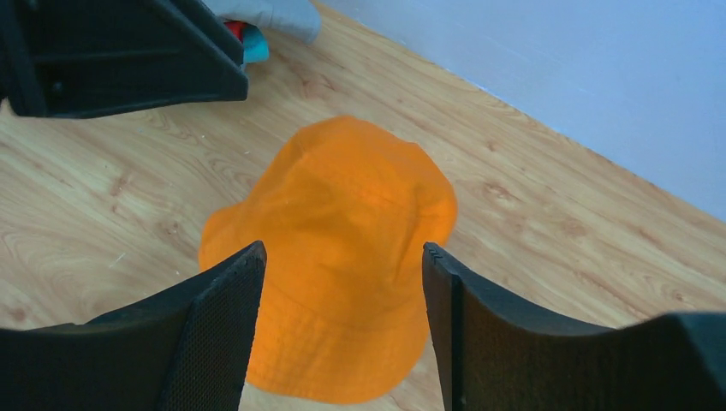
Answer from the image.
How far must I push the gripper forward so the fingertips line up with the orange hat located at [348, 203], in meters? I'd say 0.059 meters.
